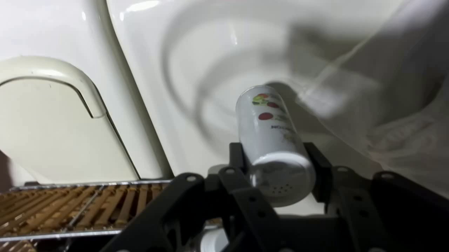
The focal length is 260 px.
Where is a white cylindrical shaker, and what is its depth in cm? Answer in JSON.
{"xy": [263, 122], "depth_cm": 16.3}
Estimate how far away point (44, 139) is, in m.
0.276
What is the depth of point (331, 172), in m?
0.128
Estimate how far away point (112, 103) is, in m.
0.261
